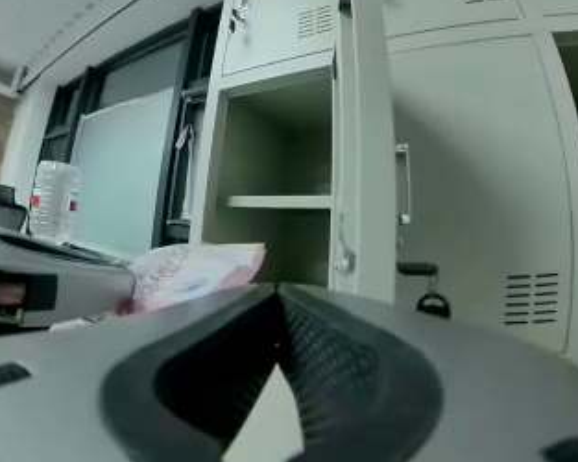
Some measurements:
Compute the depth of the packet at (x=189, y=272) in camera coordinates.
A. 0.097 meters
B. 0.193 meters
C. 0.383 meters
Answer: B
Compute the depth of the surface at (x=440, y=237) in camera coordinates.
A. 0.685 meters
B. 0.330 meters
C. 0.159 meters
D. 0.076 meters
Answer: B
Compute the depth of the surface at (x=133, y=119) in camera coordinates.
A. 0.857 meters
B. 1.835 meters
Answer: B
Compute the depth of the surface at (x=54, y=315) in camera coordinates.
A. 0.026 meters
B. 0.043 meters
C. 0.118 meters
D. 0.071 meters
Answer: C
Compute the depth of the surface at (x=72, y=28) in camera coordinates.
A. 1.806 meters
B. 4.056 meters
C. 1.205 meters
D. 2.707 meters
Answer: A
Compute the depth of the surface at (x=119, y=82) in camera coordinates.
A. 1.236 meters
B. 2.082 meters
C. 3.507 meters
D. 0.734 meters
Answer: B
